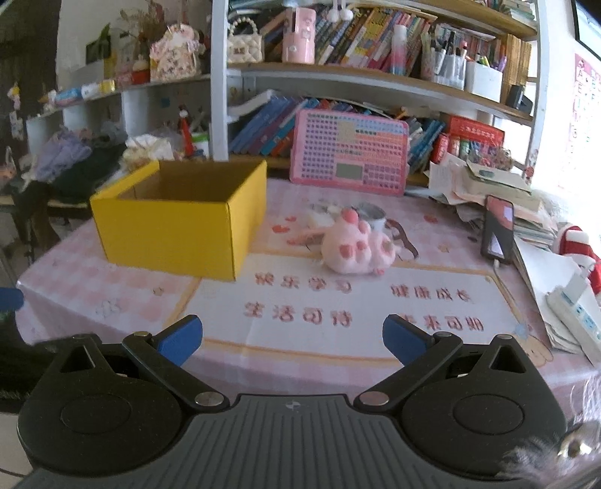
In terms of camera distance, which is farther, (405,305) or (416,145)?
(416,145)

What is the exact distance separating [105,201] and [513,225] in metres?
0.770

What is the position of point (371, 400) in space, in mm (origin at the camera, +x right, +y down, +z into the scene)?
(18, 33, 54)

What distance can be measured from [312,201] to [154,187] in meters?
0.361

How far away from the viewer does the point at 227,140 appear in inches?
30.42

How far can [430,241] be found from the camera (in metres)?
0.527

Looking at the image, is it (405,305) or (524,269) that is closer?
(405,305)

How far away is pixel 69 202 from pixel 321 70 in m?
0.795

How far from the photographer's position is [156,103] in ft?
3.180

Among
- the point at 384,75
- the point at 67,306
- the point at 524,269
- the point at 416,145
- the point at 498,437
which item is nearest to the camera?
the point at 498,437

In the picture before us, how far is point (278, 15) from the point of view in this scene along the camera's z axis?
58.4 cm

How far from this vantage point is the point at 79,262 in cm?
40.8

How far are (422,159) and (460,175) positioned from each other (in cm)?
16.2

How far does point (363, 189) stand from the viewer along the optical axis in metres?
0.737

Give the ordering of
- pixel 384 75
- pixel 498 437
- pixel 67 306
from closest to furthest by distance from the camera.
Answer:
1. pixel 498 437
2. pixel 67 306
3. pixel 384 75

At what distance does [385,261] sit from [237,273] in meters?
0.217

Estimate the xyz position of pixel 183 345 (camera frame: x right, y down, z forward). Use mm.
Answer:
(-44, 39, 104)

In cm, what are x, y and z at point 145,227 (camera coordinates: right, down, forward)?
(-20.8, -3.3, 36.3)

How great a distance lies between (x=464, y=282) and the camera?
41.2cm

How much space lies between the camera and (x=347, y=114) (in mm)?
712

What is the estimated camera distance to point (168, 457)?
0.035 meters

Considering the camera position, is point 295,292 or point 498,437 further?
point 295,292

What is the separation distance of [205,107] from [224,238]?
868mm
